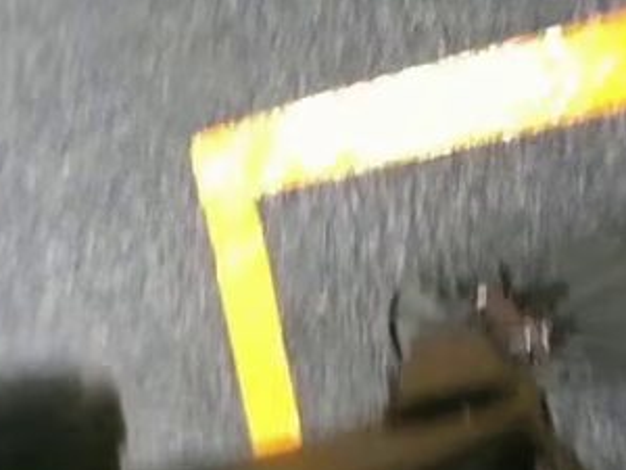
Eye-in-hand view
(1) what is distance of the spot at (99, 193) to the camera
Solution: 93.8 cm
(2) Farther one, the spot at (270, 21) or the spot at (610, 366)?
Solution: The spot at (270, 21)
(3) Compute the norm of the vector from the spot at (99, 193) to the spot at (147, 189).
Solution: 7.1 cm
